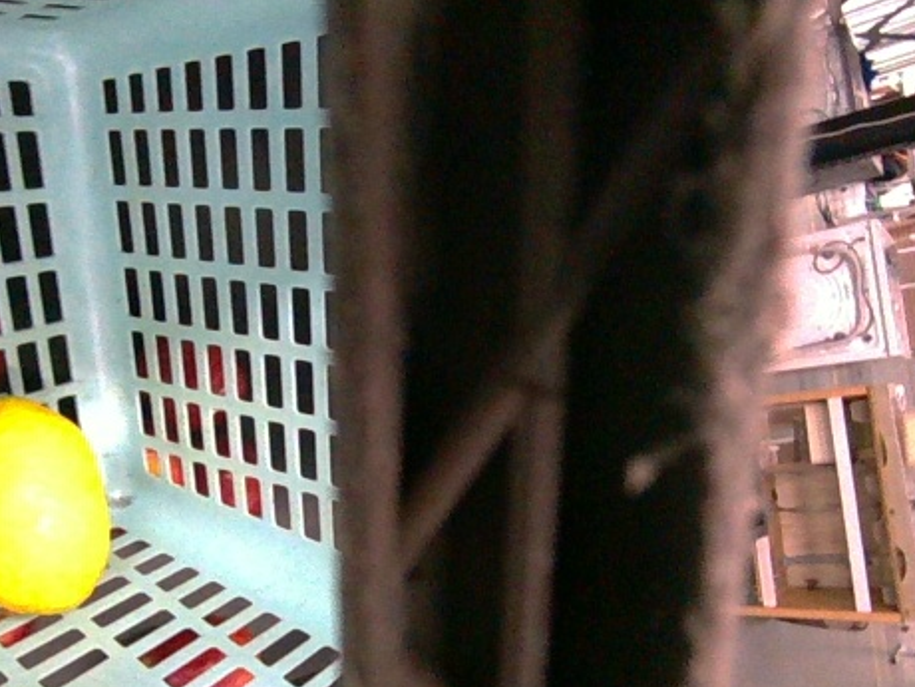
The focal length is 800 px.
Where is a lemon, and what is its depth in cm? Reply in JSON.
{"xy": [22, 504], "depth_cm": 28.2}
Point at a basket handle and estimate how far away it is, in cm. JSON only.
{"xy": [221, 275], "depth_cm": 29.1}
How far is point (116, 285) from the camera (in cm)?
32.7
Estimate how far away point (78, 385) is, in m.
0.336
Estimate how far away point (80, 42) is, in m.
0.293
